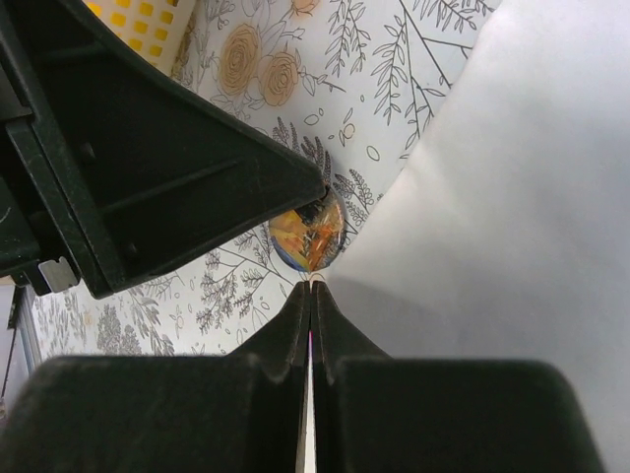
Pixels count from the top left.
If you measured straight from point <32, 447> to point <449, 261> with a ruler, what would you get?

About 12.2 cm.

I'm trying to figure out how much farther back point <317, 15> is than point <32, 447>. Any idea?

14.6 cm more distance.

Estimate how far from the lens point <499, 171> is.

Close to 12.0 cm.

Please report the distance between the lens and point <545, 309>.

Approximately 11.0 cm.

From where the camera sits, does point <552, 233> lie nearer than point <449, 261>? Return a boolean.

true

dist point <552, 233> to point <499, 171>?

That's roughly 2.4 cm.

depth from camera for point <429, 367>

It's roughly 3.3 cm from the lens.

Find the real distance, not the image one, between point <545, 309> and point <429, 367>.

My estimate is 9.6 cm.

